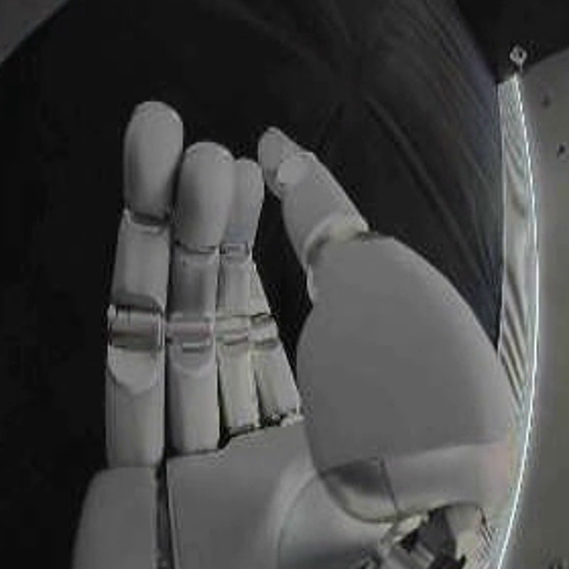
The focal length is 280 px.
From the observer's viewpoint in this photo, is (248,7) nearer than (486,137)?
Yes

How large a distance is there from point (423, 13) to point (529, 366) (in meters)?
1.850

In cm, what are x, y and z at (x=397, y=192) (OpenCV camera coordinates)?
(40.8, -26.7, 91.8)

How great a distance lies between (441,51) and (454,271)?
1.104 m

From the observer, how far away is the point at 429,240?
0.994 m

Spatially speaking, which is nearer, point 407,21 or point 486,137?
point 407,21

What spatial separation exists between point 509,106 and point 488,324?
1.736 m

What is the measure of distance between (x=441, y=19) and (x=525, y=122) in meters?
1.056

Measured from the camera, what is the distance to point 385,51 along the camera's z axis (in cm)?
95.3

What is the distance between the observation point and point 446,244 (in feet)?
3.454

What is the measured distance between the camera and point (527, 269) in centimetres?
139.5

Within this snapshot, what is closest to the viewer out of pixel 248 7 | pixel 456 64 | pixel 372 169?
pixel 248 7

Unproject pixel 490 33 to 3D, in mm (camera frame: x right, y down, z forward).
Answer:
(1805, -1771, 1577)

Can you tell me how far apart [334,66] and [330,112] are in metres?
0.167

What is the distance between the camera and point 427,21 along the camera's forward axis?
3.898ft

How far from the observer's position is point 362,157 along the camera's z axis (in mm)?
847

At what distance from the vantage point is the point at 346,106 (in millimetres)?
826

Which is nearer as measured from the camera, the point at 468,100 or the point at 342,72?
the point at 342,72

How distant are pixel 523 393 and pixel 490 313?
507mm

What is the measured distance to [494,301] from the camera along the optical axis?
1.289 metres

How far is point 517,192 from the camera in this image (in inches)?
58.91

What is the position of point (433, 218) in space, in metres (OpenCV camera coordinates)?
(0.619, -0.216, 1.020)

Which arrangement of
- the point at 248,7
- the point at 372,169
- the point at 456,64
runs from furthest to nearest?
the point at 456,64
the point at 372,169
the point at 248,7
